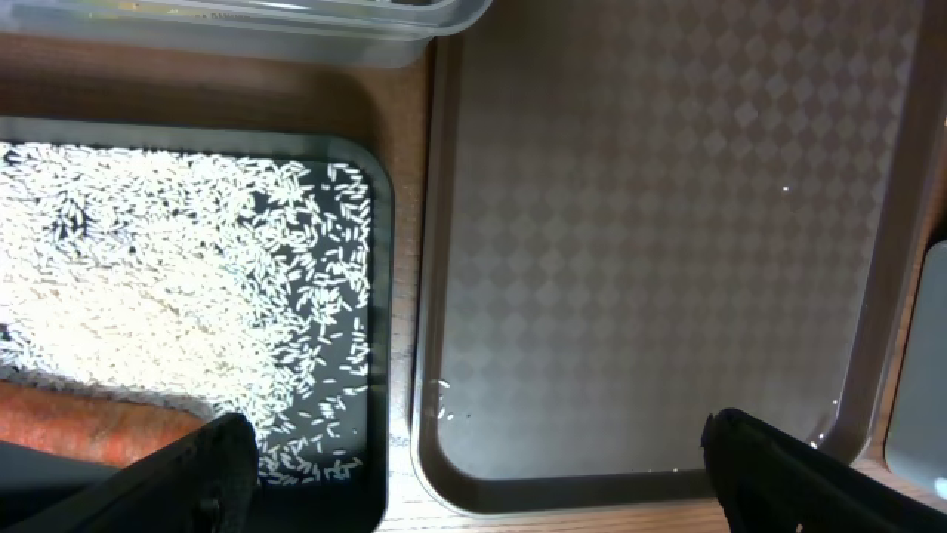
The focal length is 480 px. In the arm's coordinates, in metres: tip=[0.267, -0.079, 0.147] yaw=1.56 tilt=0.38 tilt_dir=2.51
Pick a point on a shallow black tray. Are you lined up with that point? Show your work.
Shallow black tray: at (376, 296)
Where the gripper would land: (405, 287)
Error right in the image ≈ -0.015 m
Error up in the image ≈ -0.004 m
Image right, in the arm's axes = (cos(yaw), sin(yaw)) = (cos(1.56), sin(1.56)) = (0.011, 1.000)
Image up, in the arm's axes = (-sin(yaw), cos(yaw)) = (-1.000, 0.011)
Move = error right × image right + error up × image up = -0.015 × (0.011, 1.000) + (-0.004) × (-1.000, 0.011) = (0.004, -0.015) m
Goal = tip + move = (0.267, -0.079) + (0.004, -0.015) = (0.271, -0.094) m
Distance to move = √(0.004² + (-0.015)²) = 0.016 m
Lined up (within 0.02 m)? 0.016 < 0.02, so yes
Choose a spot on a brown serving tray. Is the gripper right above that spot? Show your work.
Brown serving tray: at (650, 222)
Where the gripper would land: (405, 287)
Error right in the image ≈ 0.135 m
Error up in the image ≈ 0.033 m
Image right, in the arm's axes = (cos(yaw), sin(yaw)) = (cos(1.56), sin(1.56)) = (0.011, 1.000)
Image up, in the arm's axes = (-sin(yaw), cos(yaw)) = (-1.000, 0.011)
Move = error right × image right + error up × image up = 0.135 × (0.011, 1.000) + 0.033 × (-1.000, 0.011) = (-0.032, 0.135) m
Goal = tip + move = (0.267, -0.079) + (-0.032, 0.135) = (0.235, 0.056) m
Distance to move = √((-0.032)² + 0.135²) = 0.139 m
Lined up (within 0.02 m)? 0.139 ≥ 0.02, so no
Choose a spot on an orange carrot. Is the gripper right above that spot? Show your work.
Orange carrot: at (89, 422)
Where the gripper would land: (405, 287)
Error right in the image ≈ -0.139 m
Error up in the image ≈ -0.053 m
Image right, in the arm's axes = (cos(yaw), sin(yaw)) = (cos(1.56), sin(1.56)) = (0.011, 1.000)
Image up, in the arm's axes = (-sin(yaw), cos(yaw)) = (-1.000, 0.011)
Move = error right × image right + error up × image up = -0.139 × (0.011, 1.000) + (-0.053) × (-1.000, 0.011) = (0.051, -0.140) m
Goal = tip + move = (0.267, -0.079) + (0.051, -0.140) = (0.318, -0.219) m
Distance to move = √(0.051² + (-0.140)²) = 0.149 m
Lined up (within 0.02 m)? 0.149 ≥ 0.02, so no
